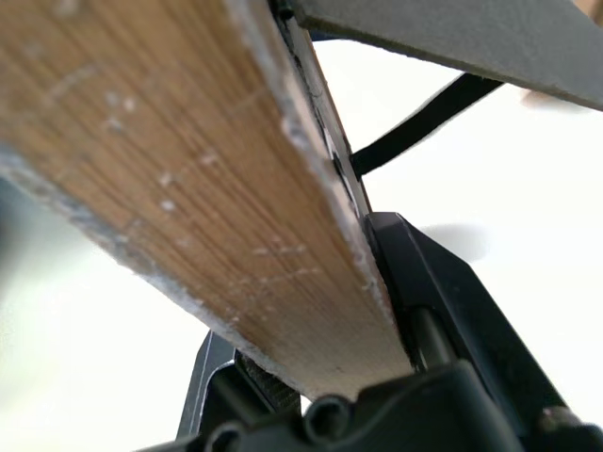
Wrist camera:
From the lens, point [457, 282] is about 0.065m away.
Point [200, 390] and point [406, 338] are 0.040m apart.
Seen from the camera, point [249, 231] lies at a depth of 0.061m.
